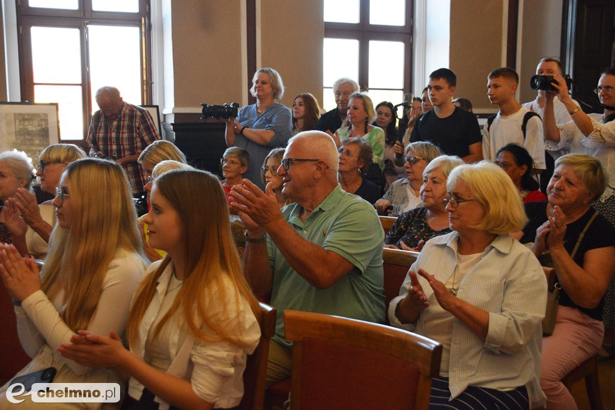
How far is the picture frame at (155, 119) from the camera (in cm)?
593.4
